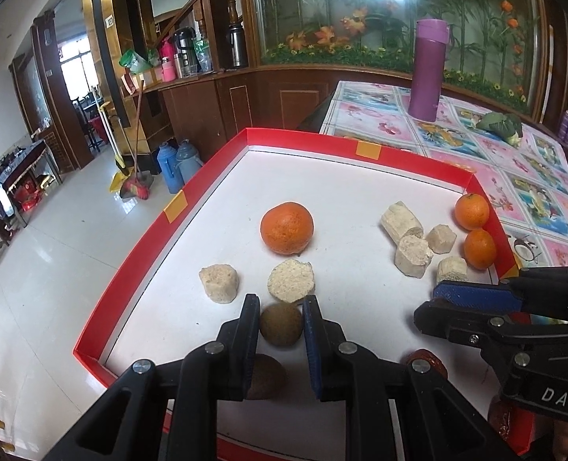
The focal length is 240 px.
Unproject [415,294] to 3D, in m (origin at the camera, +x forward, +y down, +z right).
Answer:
(0.138, 0.041, 0.086)

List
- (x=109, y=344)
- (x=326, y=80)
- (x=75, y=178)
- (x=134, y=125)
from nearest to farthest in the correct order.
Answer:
(x=109, y=344)
(x=326, y=80)
(x=134, y=125)
(x=75, y=178)

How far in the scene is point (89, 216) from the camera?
1.587m

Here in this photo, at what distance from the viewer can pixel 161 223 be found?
0.155m

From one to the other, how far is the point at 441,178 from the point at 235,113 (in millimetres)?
1388

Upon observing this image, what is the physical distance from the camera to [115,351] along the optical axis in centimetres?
11.1

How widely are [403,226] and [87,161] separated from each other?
3.819 meters

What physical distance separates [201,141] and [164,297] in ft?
5.130

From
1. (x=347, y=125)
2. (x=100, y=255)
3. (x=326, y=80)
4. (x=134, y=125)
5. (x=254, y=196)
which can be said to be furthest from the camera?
(x=134, y=125)

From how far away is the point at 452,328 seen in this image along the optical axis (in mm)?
87

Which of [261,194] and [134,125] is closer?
[261,194]

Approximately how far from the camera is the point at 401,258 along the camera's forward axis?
0.470ft

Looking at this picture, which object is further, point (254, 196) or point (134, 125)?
point (134, 125)

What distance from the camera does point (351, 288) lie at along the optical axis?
0.471 feet

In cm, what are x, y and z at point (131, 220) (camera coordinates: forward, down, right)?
(148.1, -8.1, -108.0)

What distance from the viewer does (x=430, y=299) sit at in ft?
0.441

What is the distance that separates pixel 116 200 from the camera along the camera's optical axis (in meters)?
1.702

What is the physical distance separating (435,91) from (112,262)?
1.673 metres

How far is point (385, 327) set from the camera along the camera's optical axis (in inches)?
4.87

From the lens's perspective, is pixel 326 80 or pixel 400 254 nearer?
pixel 400 254

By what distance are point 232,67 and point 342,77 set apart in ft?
2.306

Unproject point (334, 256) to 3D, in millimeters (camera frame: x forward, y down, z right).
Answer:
(161, 17, 34)
